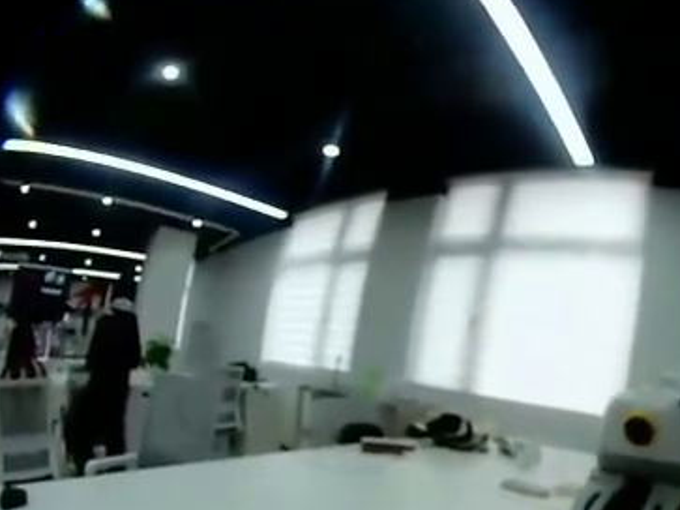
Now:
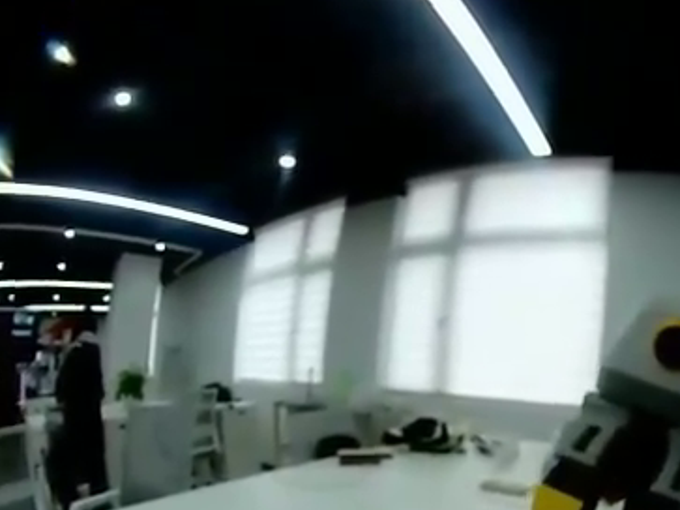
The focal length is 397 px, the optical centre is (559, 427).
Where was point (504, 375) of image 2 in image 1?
[532, 380]
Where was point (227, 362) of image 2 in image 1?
[255, 343]
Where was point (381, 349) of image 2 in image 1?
[411, 344]
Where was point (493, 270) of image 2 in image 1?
[528, 275]
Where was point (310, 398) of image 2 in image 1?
[336, 385]
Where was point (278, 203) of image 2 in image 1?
[318, 191]
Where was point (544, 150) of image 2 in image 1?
[587, 160]
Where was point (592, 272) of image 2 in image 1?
[627, 285]
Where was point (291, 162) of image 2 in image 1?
[335, 151]
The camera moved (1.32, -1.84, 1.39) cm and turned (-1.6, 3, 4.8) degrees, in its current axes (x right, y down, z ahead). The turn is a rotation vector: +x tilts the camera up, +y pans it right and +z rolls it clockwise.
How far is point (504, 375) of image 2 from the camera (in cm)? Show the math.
In image 1: (532, 380)
Lens distortion: small
With the camera's turn undone = (532, 380) rotated by (1.6, -3, -4.8) degrees = (507, 372)
Parallax in x = 507 - 504 = 3 px, too small to triangulate
Depth by eye ≈ 261.4 cm
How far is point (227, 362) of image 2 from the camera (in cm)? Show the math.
In image 1: (255, 343)
Lens distortion: too large to triangulate
Depth by eye ≈ 317.1 cm
